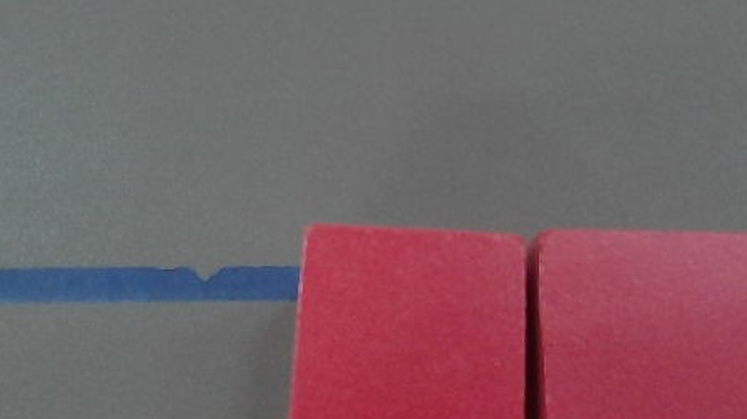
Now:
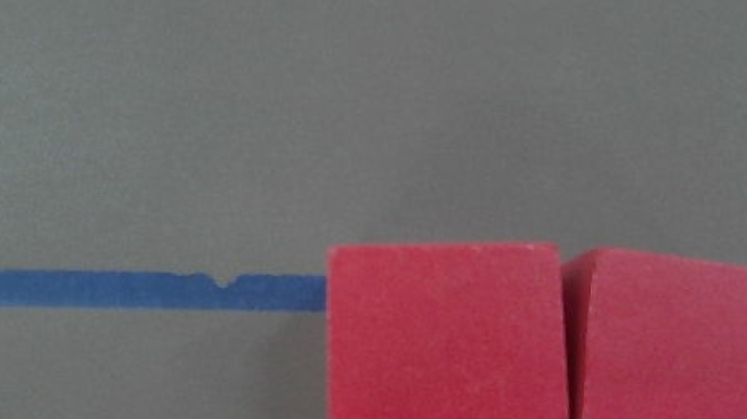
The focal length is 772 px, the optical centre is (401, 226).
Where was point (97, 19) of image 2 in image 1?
[87, 36]
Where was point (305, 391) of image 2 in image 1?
[285, 377]
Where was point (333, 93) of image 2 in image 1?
[308, 97]
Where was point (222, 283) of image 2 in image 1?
[204, 276]
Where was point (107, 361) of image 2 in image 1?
[95, 353]
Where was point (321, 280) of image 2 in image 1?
[300, 271]
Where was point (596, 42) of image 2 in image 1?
[557, 41]
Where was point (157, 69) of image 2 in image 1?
[143, 79]
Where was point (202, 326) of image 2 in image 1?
[185, 318]
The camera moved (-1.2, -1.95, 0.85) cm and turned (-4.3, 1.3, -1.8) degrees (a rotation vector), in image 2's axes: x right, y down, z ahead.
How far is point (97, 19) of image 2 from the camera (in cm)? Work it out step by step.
Match in image 1: (87, 36)
Lens distortion: small
Without the rotation = (87, 36) rotated by (4.3, -1.3, 1.8) degrees = (66, -39)
Shift in y = -39 − 19 = -58 px
Pixels from centre = -39 − 226 = -265 px
Depth = (focal length × move down − pixels from centre × move ahead) ÷ shift = (772 × (-1.95) − (-265) × 0.85) ÷ (-58) = (-1505.4 − (-225.25)) ÷ (-58) = -1280.15 ÷ (-58) = 22.1 cm
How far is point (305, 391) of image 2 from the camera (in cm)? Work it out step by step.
Match in image 1: (285, 377)
Lens distortion: small
Without the rotation = (285, 377) rotated by (4.3, -1.3, 1.8) degrees = (265, 314)
Shift in y = 314 − 391 = -77 px
Pixels from centre = 314 − 226 = 88 px
Depth = (focal length × move down − pixels from centre × move ahead) ÷ shift = (772 × (-1.95) − 88 × 0.85) ÷ (-77) = (-1505.4 − 74.8) ÷ (-77) = -1580.2 ÷ (-77) = 20.5 cm
